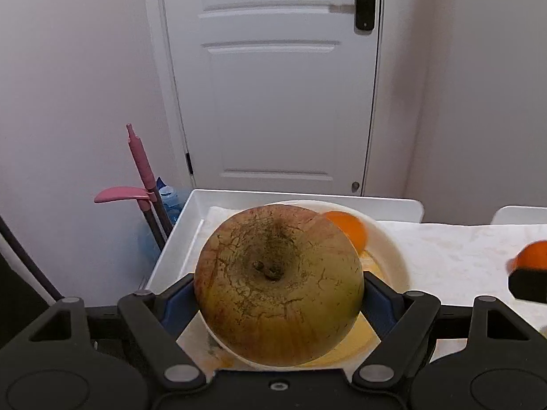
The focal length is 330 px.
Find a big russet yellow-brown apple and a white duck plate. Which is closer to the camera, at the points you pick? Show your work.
Big russet yellow-brown apple: at (279, 286), depth ≈ 11.5 cm
White duck plate: at (395, 254), depth ≈ 30.6 cm
Comparison: 11.5 < 30.6
Closer to the camera: big russet yellow-brown apple
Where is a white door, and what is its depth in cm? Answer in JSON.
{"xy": [275, 43], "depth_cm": 104.4}
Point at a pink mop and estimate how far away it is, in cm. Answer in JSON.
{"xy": [142, 161], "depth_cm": 46.9}
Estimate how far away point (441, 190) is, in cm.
96.6
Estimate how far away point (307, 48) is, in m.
1.05
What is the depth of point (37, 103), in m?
0.56
